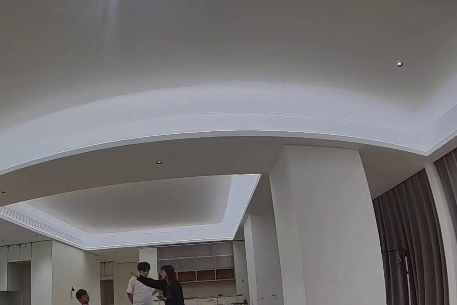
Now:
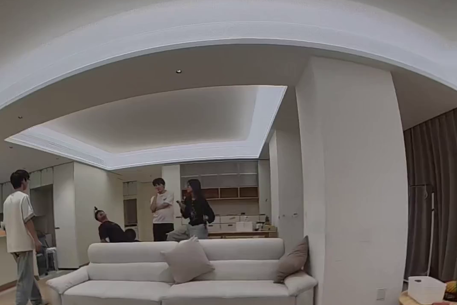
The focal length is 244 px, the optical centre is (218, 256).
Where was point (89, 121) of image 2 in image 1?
[70, 201]
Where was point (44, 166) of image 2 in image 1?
[23, 241]
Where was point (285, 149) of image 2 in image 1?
[260, 232]
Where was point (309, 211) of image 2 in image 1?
[289, 297]
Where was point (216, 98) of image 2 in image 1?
[193, 185]
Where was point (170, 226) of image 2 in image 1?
out of view
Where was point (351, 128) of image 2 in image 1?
[326, 214]
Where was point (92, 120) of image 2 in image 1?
[73, 201]
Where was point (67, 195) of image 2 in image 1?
[45, 273]
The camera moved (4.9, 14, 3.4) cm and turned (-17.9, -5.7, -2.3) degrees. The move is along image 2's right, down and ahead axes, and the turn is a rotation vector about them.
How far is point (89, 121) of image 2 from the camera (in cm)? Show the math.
Same point in image 1: (70, 201)
Lens distortion: too large to triangulate
Depth ≈ 320.5 cm
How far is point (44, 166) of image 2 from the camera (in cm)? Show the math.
Same point in image 1: (23, 241)
Lens distortion: too large to triangulate
Depth ≈ 432.7 cm
